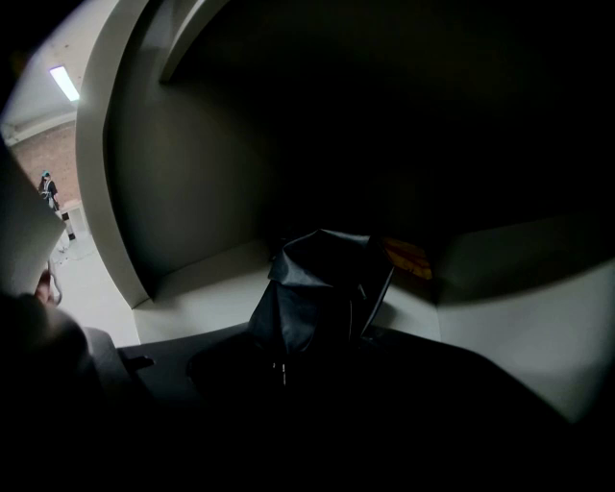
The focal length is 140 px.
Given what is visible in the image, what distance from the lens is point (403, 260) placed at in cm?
23.4

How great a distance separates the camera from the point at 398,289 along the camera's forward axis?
0.187m

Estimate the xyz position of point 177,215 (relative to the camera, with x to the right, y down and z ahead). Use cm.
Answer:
(-14.1, -3.3, 12.4)

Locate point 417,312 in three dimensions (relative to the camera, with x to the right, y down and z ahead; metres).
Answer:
(0.139, 0.085, 0.149)

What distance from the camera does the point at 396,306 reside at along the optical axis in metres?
0.158

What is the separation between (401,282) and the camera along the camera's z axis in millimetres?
204

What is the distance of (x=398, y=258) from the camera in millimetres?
239

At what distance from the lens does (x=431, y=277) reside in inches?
8.06

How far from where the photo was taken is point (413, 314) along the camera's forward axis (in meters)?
0.146

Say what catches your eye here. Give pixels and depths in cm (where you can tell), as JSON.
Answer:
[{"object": "folded black umbrella", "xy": [322, 287]}, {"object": "orange scrap", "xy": [408, 258], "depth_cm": 23.5}, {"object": "open locker", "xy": [163, 192]}]

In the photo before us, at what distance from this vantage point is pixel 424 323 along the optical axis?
0.134 meters
